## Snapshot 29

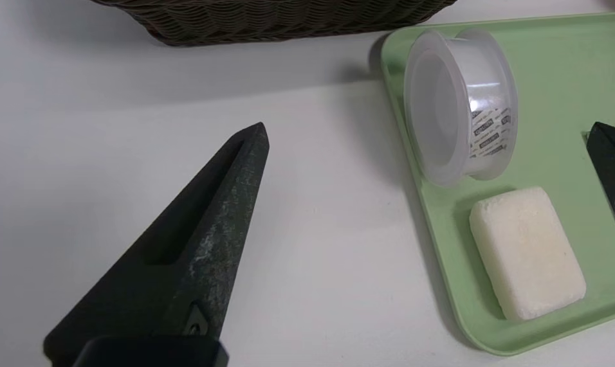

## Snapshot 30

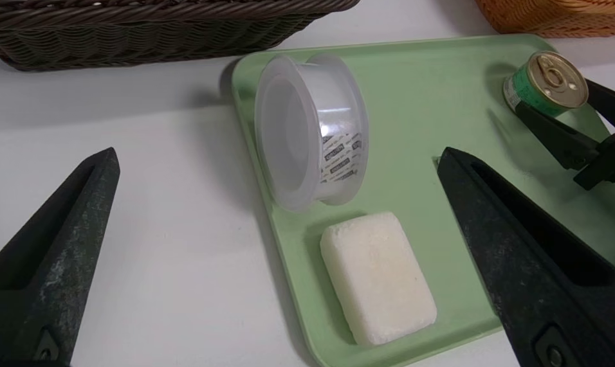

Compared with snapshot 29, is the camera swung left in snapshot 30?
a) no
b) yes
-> a
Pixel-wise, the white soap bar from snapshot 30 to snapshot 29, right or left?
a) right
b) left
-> a
